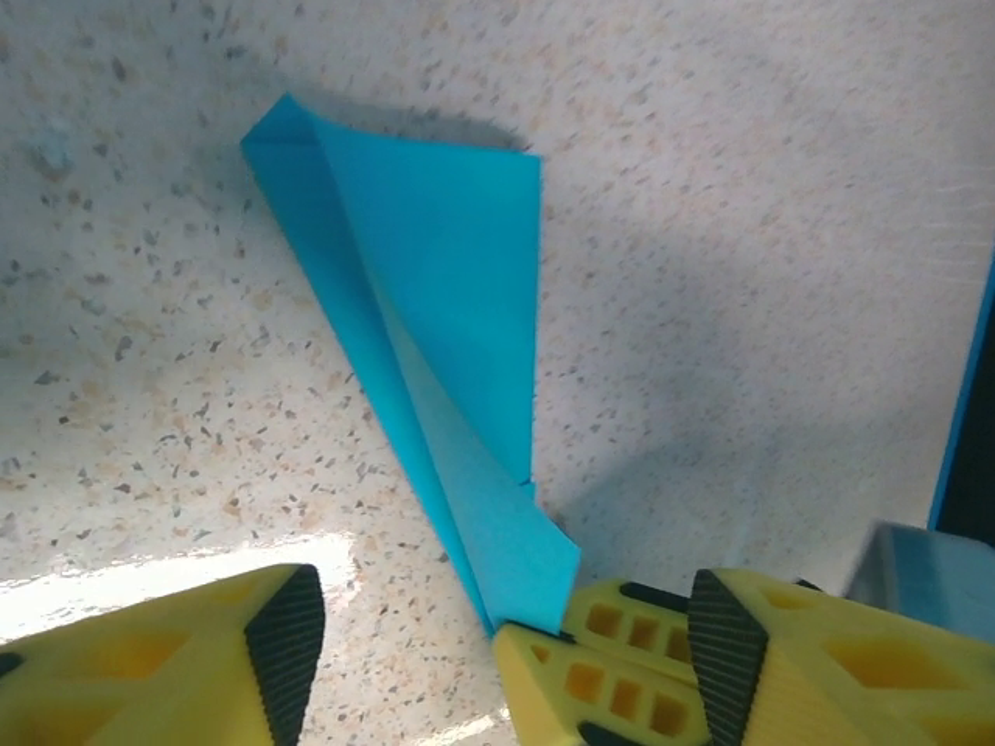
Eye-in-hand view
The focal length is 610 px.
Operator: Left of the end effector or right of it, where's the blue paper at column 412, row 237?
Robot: Going by the photo, left.
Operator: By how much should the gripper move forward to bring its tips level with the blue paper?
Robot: Around 8.2cm forward.
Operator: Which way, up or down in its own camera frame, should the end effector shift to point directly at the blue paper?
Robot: Should be up.
